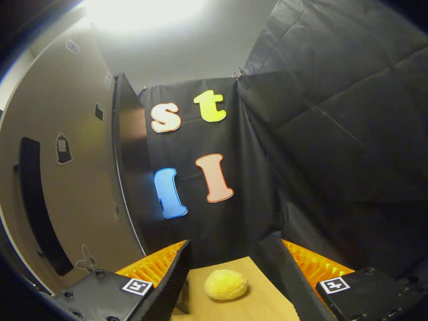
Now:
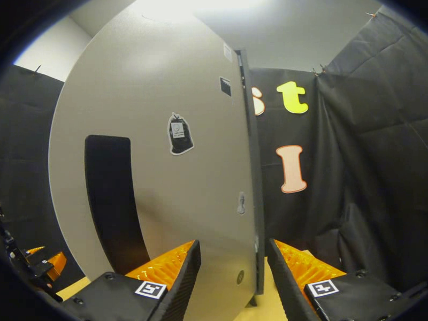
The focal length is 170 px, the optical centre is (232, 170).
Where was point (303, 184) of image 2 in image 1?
[230, 192]
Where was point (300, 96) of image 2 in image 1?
[218, 103]
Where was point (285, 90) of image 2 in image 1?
[202, 100]
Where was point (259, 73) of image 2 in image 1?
[177, 87]
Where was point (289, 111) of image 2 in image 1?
[206, 121]
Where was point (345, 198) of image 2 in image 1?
[280, 199]
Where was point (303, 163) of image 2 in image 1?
[226, 170]
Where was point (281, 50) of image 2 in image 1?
[202, 60]
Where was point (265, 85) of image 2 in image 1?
[182, 98]
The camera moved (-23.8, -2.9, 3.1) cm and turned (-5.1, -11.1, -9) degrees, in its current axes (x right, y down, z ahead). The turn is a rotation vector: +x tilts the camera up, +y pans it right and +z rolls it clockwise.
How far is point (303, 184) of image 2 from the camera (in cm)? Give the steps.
Same point in image 1: (230, 192)
Lens distortion: too large to triangulate
Depth ≈ 87.9 cm
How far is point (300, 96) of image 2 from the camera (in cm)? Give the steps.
Same point in image 1: (218, 103)
Lens distortion: too large to triangulate
Depth ≈ 89.9 cm
